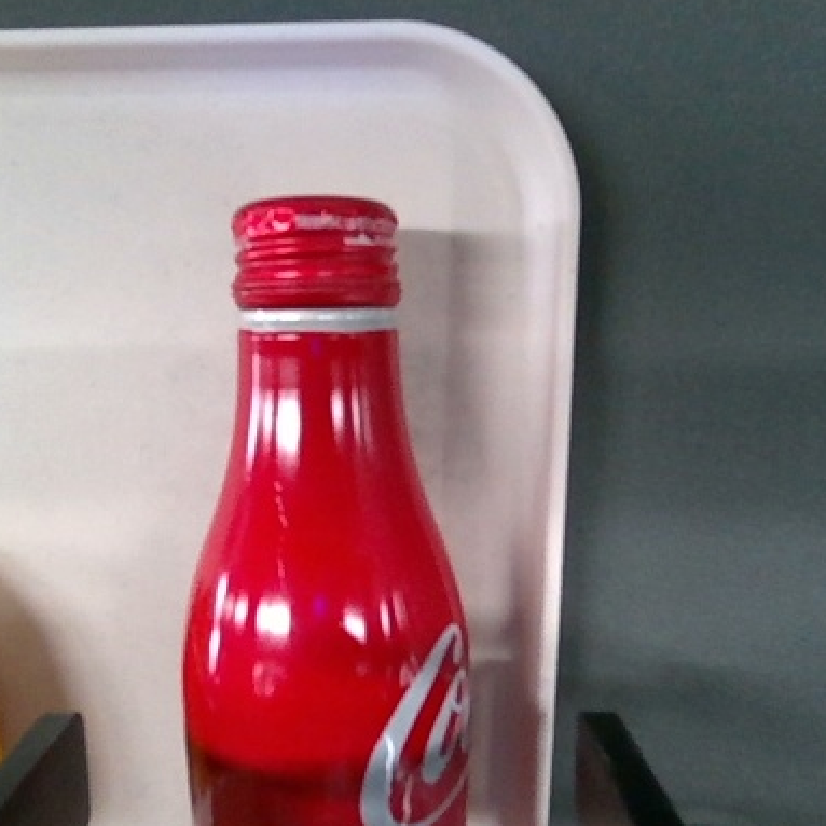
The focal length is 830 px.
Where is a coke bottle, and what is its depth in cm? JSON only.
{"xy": [324, 639], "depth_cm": 12.7}
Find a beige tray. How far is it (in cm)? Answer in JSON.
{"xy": [1, 249], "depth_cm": 17.7}
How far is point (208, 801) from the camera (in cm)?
13.9
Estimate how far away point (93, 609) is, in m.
0.186
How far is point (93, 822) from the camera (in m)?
0.194
